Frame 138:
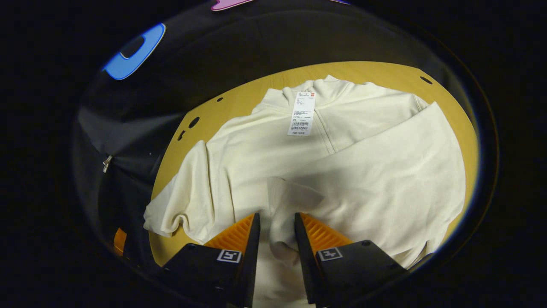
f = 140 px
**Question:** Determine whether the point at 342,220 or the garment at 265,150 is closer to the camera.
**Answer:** The point at 342,220.

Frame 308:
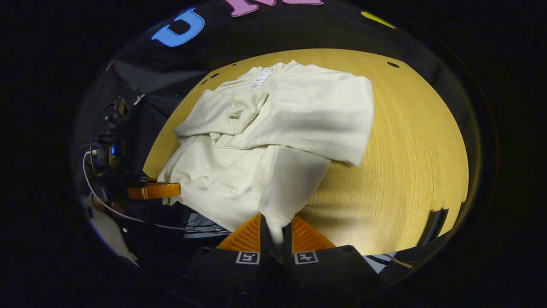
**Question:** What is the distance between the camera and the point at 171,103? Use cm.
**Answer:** 70.5 centimeters.

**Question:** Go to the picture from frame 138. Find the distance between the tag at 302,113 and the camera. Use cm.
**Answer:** 22.4 centimeters.

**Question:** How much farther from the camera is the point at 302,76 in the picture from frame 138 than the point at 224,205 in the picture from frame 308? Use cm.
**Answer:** 12.3 centimeters.

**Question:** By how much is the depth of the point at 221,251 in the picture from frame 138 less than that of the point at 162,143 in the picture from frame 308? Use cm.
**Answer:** 38.7 centimeters.

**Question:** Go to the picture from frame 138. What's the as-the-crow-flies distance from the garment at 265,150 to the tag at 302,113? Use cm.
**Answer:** 9.6 centimeters.

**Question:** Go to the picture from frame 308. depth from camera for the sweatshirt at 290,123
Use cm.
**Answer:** 21.6 centimeters.

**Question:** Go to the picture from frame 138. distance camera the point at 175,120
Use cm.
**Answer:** 47.8 centimeters.

